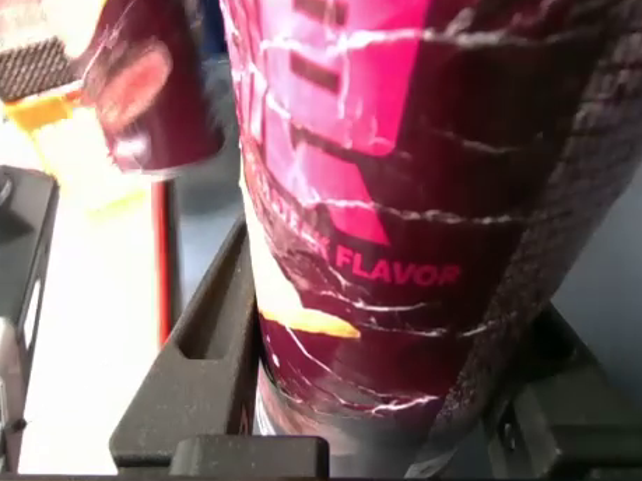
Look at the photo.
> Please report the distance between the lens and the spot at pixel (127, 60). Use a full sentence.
In camera coordinates, the spot at pixel (127, 60) has a depth of 19.0 centimetres.
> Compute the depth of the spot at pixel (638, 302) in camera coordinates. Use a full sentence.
From the lens, the spot at pixel (638, 302) is about 20.8 centimetres away.
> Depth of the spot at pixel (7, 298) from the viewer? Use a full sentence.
The distance between the lens and the spot at pixel (7, 298) is 39.5 centimetres.
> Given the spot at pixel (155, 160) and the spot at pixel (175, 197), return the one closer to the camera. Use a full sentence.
The nearer to the camera, of the spot at pixel (155, 160) and the spot at pixel (175, 197), is the spot at pixel (155, 160).
